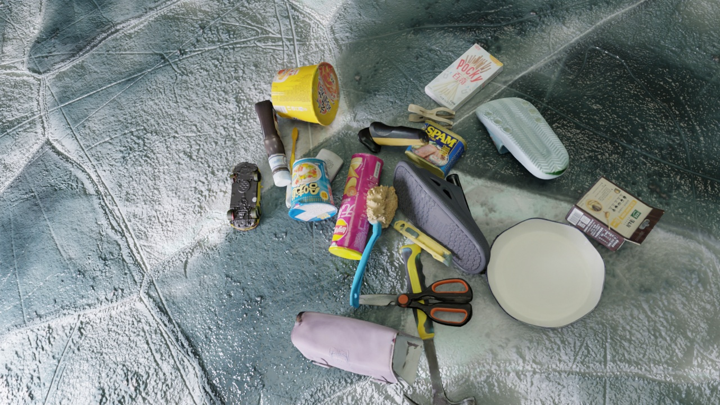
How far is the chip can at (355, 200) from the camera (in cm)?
105.3
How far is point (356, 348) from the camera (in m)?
0.854
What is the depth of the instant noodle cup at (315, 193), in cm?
105.5
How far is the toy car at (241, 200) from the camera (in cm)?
112.7
